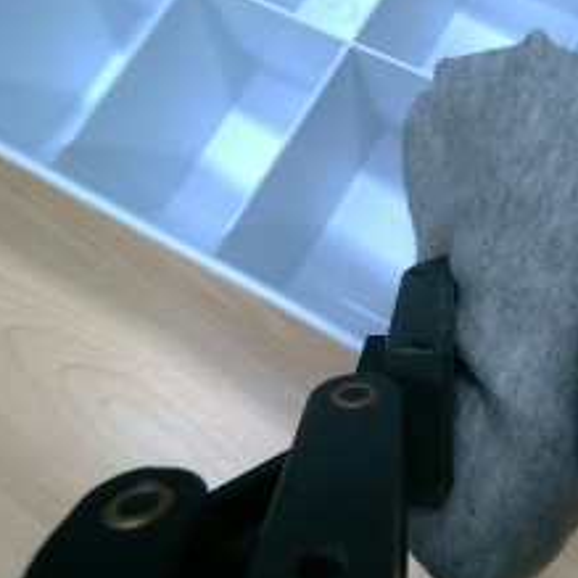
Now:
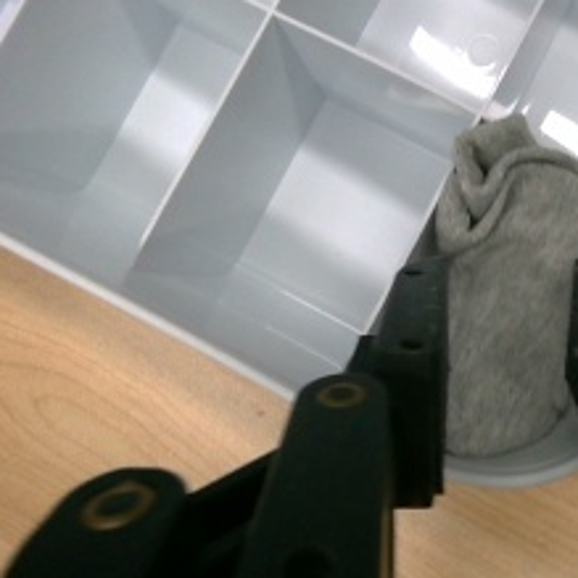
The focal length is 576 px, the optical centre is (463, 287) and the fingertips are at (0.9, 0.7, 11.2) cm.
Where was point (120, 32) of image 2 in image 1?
[210, 77]
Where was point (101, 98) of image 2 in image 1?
[188, 131]
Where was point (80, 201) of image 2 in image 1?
[161, 218]
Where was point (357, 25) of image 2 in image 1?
[422, 55]
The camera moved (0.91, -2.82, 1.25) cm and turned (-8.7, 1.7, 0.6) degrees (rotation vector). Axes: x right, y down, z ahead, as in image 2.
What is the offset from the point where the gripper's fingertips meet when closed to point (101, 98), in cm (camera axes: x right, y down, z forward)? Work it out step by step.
In image 1: (188, 131)
Lens distortion: small
Without the rotation = (188, 131) rotated by (8.7, -1.7, -0.6) degrees = (148, 32)
Shift in y = 32 - 98 = -66 px
Pixels from centre = 32 - 287 = -255 px
Depth = (focal length * move down - pixels from centre * move ahead) / shift = (576 * (-2.82) - (-255) * 1.25) / (-66) = (-1624.32 - (-318.75)) / (-66) = -1305.57 / (-66) = 19.8 cm
Right of the camera = (x - centre x) * depth / focal length = (101 - 463) * 19.8 / 576 = -12.4 cm
Down from the camera = (y - centre y) * depth / focal length = (98 - 287) * 19.8 / 576 = -6.5 cm
Offset = (right, down, depth) - fingertips = (-12.4, -6.5, 19.8) - (0.9, 0.7, 11.2) = (-13.3, -7.2, 8.6) cm
Between the fingers? no
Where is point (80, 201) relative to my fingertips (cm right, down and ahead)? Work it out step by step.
In image 1: (161, 218)
Lens distortion: small
Without the rotation = (161, 218) rotated by (8.7, -1.7, -0.6) degrees = (128, 128)
Shift in y = 128 - 201 = -73 px
Pixels from centre = 128 - 287 = -159 px
Depth = (focal length * move down - pixels from centre * move ahead) / shift = (576 * (-2.82) - (-159) * 1.25) / (-73) = (-1624.32 - (-198.75)) / (-73) = -1425.57 / (-73) = 19.5 cm
Right of the camera = (x - centre x) * depth / focal length = (80 - 463) * 19.5 / 576 = -13.0 cm
Down from the camera = (y - centre y) * depth / focal length = (201 - 287) * 19.5 / 576 = -2.9 cm
Offset = (right, down, depth) - fingertips = (-13.0, -2.9, 19.5) - (0.9, 0.7, 11.2) = (-13.9, -3.6, 8.3) cm
Between the fingers? no
